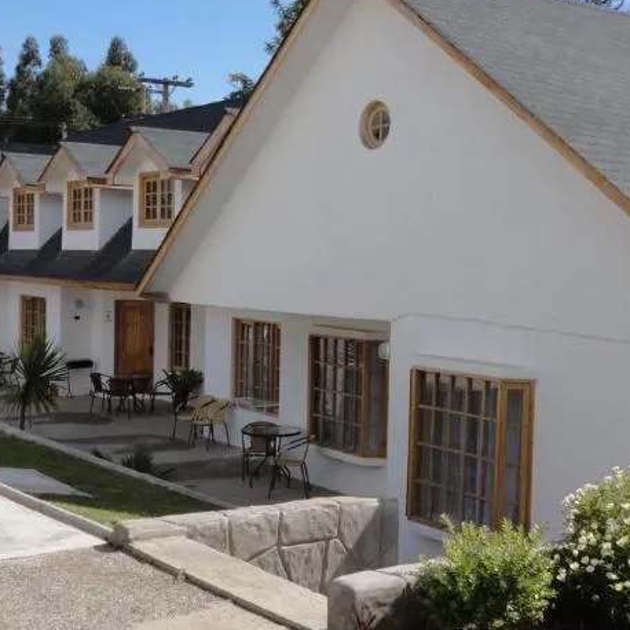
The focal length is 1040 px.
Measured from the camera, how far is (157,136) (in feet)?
65.4

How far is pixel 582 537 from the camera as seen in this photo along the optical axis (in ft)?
21.9

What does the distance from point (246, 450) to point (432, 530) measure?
4053 mm

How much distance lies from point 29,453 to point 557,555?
30.5 feet

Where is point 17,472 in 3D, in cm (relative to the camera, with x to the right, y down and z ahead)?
(-361, 191, 1252)

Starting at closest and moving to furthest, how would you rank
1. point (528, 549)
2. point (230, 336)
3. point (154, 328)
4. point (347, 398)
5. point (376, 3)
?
1. point (528, 549)
2. point (376, 3)
3. point (347, 398)
4. point (230, 336)
5. point (154, 328)

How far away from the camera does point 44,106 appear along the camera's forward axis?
5170 cm

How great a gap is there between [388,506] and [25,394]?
26.1ft

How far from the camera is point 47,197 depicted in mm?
24570

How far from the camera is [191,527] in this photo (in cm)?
902

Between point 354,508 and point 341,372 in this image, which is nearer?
point 354,508

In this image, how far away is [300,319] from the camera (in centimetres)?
1536

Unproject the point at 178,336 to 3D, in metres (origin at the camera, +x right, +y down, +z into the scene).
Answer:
(-2.81, 0.44, 21.27)

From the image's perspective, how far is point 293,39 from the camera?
41.8 feet

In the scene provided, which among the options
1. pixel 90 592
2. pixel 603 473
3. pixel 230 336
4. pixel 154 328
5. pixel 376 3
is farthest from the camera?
pixel 154 328

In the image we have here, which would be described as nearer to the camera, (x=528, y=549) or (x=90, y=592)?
(x=528, y=549)

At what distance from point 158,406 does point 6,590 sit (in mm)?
13543

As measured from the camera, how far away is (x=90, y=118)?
50.5 m

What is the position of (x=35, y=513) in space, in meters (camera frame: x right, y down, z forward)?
(-2.78, 1.97, 10.28)

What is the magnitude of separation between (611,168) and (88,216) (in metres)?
15.4

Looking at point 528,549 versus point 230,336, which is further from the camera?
point 230,336

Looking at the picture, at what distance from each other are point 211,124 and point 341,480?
444 inches

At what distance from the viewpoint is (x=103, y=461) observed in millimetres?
14345
